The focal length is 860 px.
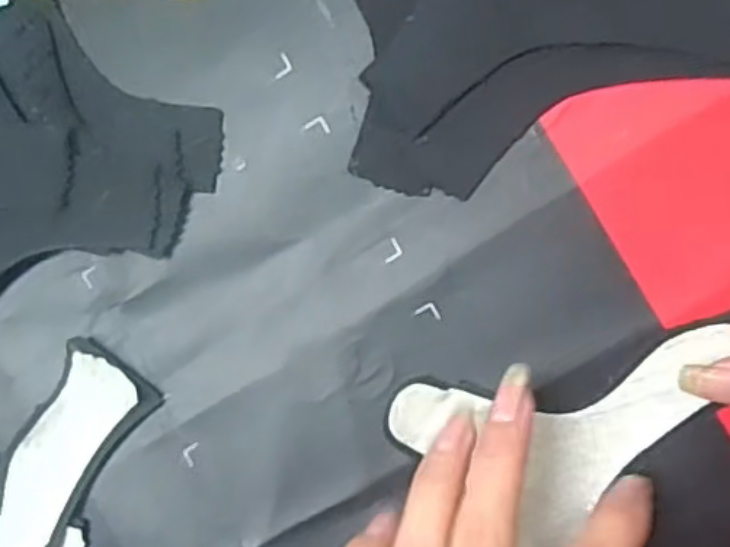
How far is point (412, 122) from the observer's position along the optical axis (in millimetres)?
279

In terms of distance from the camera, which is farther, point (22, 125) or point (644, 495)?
point (22, 125)

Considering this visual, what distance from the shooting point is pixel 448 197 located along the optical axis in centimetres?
27.9

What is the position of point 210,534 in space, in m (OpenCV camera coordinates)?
(-0.053, 0.090, 0.293)

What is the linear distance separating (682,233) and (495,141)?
0.065m

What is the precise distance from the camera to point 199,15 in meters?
0.292

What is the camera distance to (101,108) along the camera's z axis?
29.7cm

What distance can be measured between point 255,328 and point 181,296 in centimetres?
2.8

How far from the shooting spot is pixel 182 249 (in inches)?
11.61

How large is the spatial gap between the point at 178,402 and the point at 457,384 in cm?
9.7

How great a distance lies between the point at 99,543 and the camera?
0.300m

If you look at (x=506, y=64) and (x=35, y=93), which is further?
(x=35, y=93)

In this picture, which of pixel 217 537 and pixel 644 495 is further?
pixel 217 537

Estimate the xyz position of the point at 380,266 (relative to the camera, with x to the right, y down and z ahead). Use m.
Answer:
(0.005, -0.002, 0.283)

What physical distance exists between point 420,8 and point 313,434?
143mm

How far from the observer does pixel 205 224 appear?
29.3cm

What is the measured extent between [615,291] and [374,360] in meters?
0.081

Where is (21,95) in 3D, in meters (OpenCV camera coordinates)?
(-0.117, -0.060, 0.301)

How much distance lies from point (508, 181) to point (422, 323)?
0.054 meters

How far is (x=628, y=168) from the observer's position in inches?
10.51

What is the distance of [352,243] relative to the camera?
28.5cm
